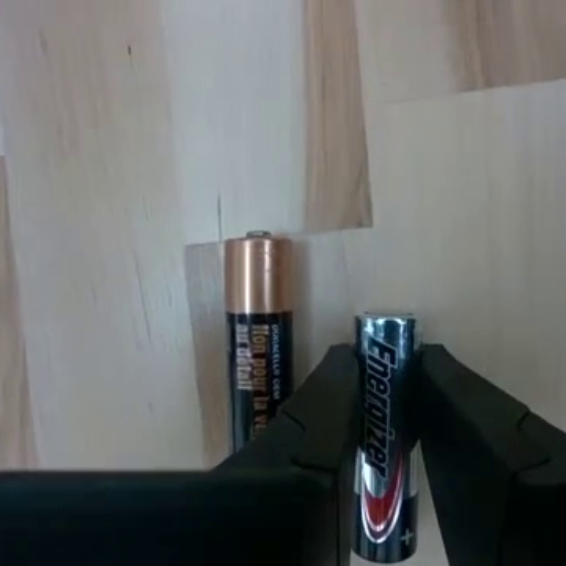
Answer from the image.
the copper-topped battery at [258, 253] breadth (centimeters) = 1.2
